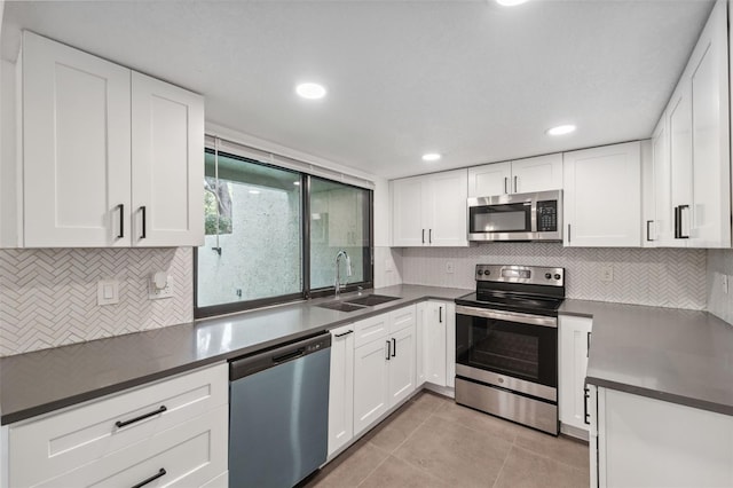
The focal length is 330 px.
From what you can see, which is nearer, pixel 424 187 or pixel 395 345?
pixel 395 345

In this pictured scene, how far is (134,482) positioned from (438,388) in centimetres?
239

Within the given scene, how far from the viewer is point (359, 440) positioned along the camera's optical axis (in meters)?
2.30

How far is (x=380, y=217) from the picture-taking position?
363 centimetres

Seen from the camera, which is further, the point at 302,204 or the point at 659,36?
the point at 302,204

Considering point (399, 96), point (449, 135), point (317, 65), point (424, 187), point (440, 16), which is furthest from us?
point (424, 187)

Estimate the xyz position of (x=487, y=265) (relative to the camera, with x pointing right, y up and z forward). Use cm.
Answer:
(120, -21, 323)

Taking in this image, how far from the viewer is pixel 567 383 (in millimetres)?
2320

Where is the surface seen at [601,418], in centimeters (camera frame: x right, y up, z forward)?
(86, -64, 119)

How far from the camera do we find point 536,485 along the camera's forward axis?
6.16ft

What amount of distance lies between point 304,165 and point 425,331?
1.81m

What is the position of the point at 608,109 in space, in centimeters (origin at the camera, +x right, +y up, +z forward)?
(135, 75, 181)

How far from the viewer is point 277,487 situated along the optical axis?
1.66m

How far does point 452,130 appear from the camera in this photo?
214 cm

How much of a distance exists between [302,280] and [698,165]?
2427 mm

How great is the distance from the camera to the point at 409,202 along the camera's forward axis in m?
3.55

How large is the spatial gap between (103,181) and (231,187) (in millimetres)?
924

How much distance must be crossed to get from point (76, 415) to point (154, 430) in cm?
27

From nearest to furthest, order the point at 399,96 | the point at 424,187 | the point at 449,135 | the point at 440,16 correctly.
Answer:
the point at 440,16 → the point at 399,96 → the point at 449,135 → the point at 424,187

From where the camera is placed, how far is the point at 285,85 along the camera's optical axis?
1.56m

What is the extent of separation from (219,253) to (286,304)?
658mm

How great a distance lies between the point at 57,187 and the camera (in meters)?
1.25

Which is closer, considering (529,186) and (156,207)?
(156,207)
